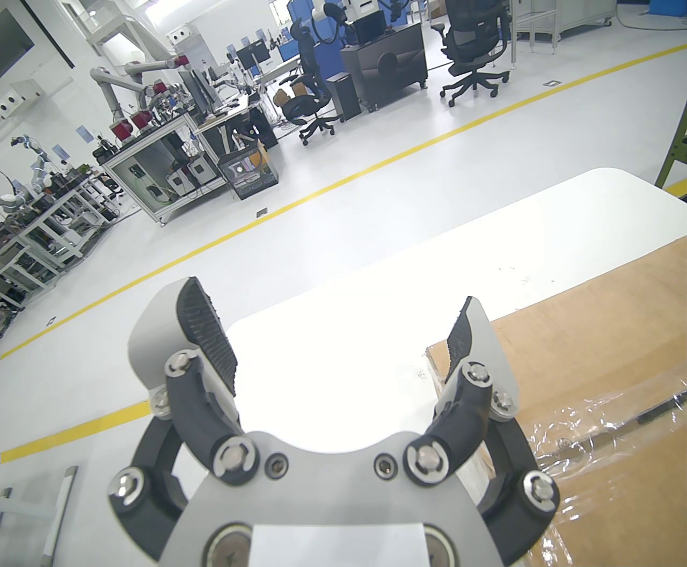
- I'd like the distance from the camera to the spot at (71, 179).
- 3.69 meters
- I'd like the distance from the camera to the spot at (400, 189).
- 1.86 meters
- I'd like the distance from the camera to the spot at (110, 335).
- 1.92 meters
